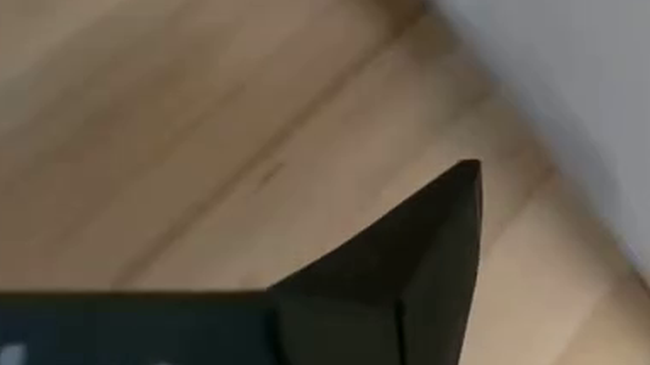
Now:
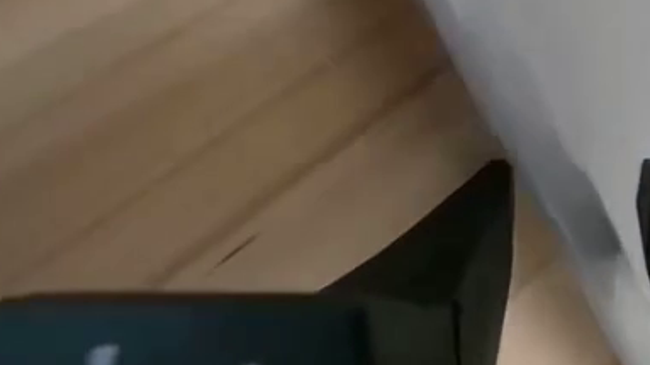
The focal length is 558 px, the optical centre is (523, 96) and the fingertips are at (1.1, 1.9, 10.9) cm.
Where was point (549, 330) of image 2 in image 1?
[559, 239]
